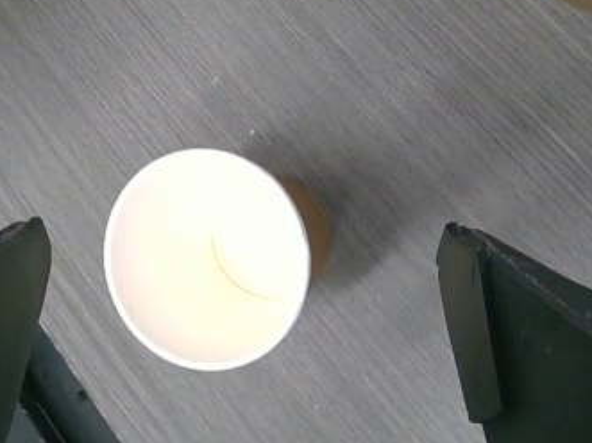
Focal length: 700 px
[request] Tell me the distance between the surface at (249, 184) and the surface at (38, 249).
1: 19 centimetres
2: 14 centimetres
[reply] 1
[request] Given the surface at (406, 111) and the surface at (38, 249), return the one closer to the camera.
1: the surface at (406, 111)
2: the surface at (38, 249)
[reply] 2
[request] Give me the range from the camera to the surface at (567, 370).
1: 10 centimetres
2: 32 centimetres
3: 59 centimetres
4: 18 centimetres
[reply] 1
